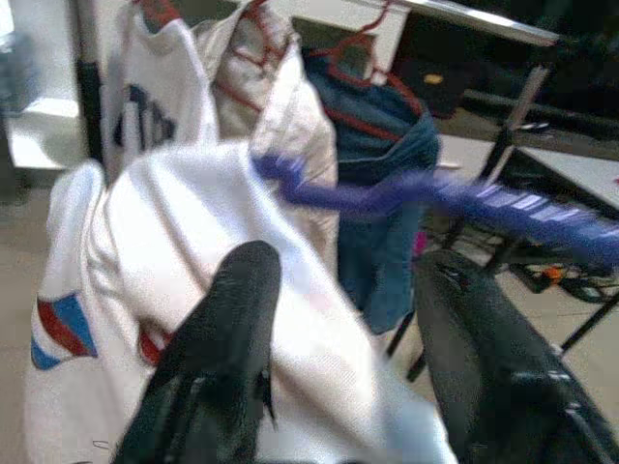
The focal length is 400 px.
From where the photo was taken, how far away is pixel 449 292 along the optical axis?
8.0cm

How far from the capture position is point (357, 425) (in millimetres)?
106

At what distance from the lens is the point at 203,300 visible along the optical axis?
0.074 meters

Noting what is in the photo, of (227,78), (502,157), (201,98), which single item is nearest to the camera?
(201,98)

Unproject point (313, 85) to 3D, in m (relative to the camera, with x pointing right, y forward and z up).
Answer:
(-0.001, 0.628, 0.236)

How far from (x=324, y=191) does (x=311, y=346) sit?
0.148ft

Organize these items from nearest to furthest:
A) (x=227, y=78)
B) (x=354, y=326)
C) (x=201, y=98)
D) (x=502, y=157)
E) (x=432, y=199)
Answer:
(x=432, y=199), (x=354, y=326), (x=201, y=98), (x=227, y=78), (x=502, y=157)

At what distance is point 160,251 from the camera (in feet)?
0.438

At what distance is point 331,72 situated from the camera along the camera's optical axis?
1.988 feet

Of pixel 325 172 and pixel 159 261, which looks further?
pixel 325 172

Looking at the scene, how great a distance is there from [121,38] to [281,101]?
0.293m

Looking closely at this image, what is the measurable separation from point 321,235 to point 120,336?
0.426 m

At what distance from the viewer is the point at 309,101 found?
48.8 cm

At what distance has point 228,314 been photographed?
68mm

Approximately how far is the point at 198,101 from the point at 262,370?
1.258ft

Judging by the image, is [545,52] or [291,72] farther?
[545,52]

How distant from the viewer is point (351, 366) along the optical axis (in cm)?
11.3

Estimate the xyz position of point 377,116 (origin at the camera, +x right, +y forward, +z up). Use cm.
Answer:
(9.5, 58.5, 17.3)

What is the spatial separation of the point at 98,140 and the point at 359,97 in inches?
15.12

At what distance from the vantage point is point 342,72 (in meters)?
0.597

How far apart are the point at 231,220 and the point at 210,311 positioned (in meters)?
0.063

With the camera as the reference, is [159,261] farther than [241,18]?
No

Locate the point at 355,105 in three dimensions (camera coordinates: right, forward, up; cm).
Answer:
(6.3, 60.0, 19.4)
